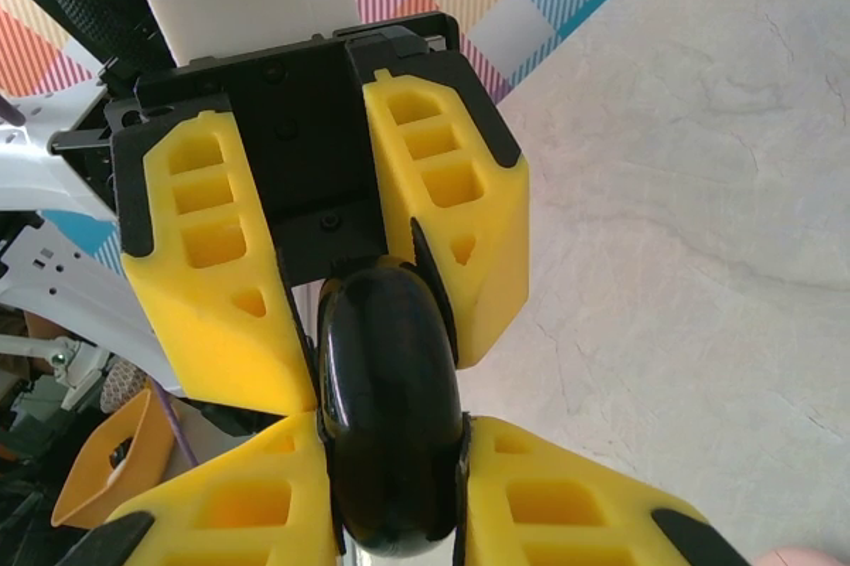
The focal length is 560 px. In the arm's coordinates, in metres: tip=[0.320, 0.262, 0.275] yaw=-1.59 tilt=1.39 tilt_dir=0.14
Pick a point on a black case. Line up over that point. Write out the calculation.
Black case: pixel (386, 423)
Spot straight below the gripper: (399, 450)
Offset right in the image: about 0.012 m (measured in the arm's xy plane; from this camera angle, the point appears left of the landing spot)
Offset up in the image: about -0.008 m (measured in the arm's xy plane; from this camera angle, the point appears above the landing spot)
Image right, in the arm's axes = (cos(yaw), sin(yaw)) = (cos(-1.59), sin(-1.59)) = (-0.019, -1.000)
Image up, in the arm's axes = (-sin(yaw), cos(yaw)) = (1.000, -0.019)
Move = offset right * image right + offset up * image up = 0.012 * (-0.019, -1.000) + (-0.008) * (1.000, -0.019) = (-0.008, -0.012) m
Goal = tip + move = (0.320, 0.262) + (-0.008, -0.012) = (0.312, 0.250) m
Distance to move = sqrt((-0.008)^2 + (-0.012)^2) = 0.014 m
Lined up to begin with (within 0.02 m)? 0.014 < 0.02, so yes
